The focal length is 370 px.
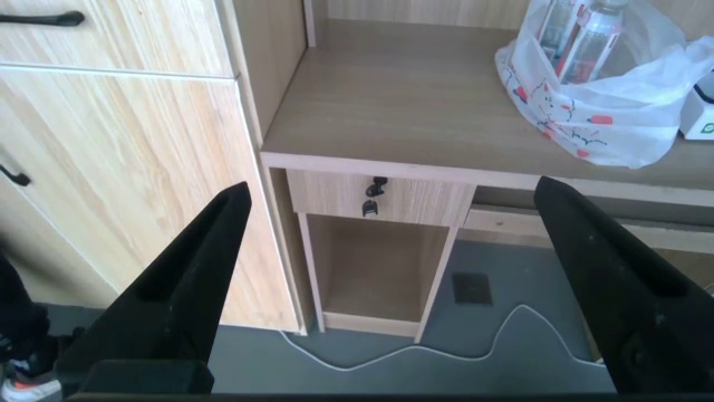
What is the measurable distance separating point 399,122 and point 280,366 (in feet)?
2.346

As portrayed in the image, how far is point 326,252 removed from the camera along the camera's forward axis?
2.808 ft

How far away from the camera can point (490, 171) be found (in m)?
0.494

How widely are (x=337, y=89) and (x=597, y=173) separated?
405mm

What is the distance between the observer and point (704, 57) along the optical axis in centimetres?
41.3

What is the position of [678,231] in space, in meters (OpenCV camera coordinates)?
(0.514, 0.035, 0.572)

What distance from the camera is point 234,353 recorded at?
956mm

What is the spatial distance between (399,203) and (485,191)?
0.135m

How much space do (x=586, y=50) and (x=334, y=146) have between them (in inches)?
14.19

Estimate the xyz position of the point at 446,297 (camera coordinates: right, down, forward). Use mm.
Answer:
(269, 259, 1069)

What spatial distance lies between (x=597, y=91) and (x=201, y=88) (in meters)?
0.483

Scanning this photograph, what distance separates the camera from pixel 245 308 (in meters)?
0.853

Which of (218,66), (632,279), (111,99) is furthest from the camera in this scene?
(111,99)

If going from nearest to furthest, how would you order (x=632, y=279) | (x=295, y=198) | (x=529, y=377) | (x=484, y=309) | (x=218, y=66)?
(x=632, y=279) < (x=218, y=66) < (x=295, y=198) < (x=529, y=377) < (x=484, y=309)

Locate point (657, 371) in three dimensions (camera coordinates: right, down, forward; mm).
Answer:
(62, 33, 74)

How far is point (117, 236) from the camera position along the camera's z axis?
2.207ft

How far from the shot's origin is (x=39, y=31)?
0.399 meters

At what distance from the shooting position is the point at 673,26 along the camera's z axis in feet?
1.631

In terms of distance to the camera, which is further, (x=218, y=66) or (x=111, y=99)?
(x=111, y=99)

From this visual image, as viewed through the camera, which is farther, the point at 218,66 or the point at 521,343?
the point at 521,343

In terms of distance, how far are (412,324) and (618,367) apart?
879mm

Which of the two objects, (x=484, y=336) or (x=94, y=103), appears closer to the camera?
(x=94, y=103)

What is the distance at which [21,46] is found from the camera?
1.358 feet
